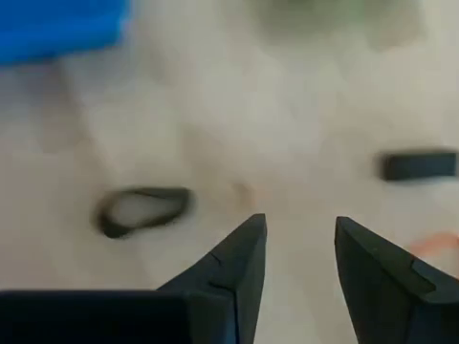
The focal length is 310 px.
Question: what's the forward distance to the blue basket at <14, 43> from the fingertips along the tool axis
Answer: The blue basket at <14, 43> is 3.8 cm ahead.

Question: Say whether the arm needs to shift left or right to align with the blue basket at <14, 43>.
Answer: Hmm, left.

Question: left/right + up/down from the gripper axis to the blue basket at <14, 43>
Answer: Go 11.4 cm to the left and 6.1 cm up.

